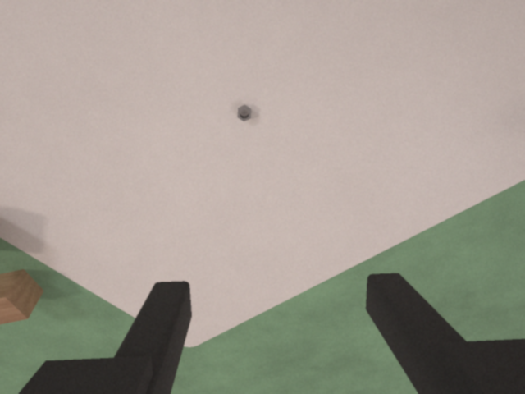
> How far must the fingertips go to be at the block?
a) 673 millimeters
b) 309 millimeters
b
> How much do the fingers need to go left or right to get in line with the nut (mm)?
13 millimeters to the left
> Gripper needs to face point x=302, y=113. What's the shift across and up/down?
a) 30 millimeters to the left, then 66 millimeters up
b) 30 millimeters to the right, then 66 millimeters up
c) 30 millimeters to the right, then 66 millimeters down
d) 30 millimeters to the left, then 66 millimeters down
b
